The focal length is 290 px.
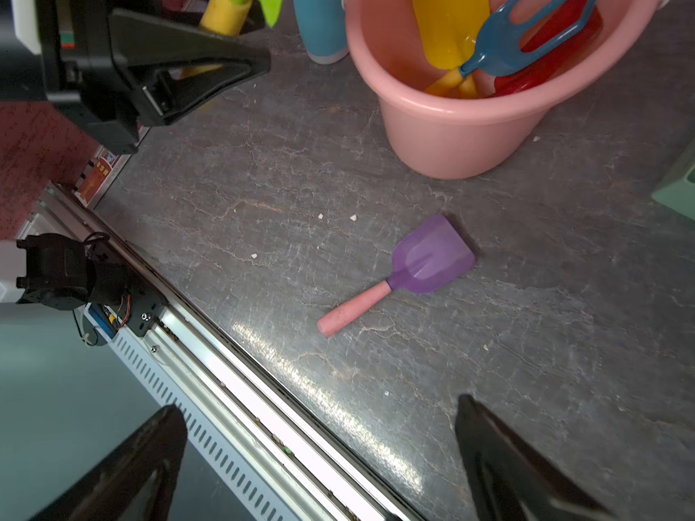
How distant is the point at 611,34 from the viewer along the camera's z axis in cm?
21.0

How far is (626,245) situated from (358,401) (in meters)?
0.341

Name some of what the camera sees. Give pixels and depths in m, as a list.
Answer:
- purple spade (431, 257): 0.373 m
- blue fork (510, 40): 0.304 m
- red trowel (550, 62): 0.284 m
- yellow scoop (447, 31): 0.336 m

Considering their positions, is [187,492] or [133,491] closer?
[133,491]

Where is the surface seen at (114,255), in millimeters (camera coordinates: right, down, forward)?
(-411, -8, 472)

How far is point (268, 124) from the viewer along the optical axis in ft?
1.528

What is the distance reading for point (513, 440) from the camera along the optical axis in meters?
0.082

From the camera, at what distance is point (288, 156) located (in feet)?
1.473

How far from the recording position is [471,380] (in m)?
0.356

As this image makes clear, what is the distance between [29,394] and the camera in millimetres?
466

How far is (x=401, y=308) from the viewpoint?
38.2 centimetres

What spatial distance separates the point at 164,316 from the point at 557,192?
0.569m

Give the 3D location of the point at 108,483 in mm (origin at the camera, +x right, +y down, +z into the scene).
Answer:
(-53, 46, 60)

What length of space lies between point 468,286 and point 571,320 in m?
0.106

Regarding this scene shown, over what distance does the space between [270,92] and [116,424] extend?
0.557 meters

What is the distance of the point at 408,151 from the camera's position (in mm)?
348

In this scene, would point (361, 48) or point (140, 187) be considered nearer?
point (361, 48)

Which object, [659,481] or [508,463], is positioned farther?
[659,481]
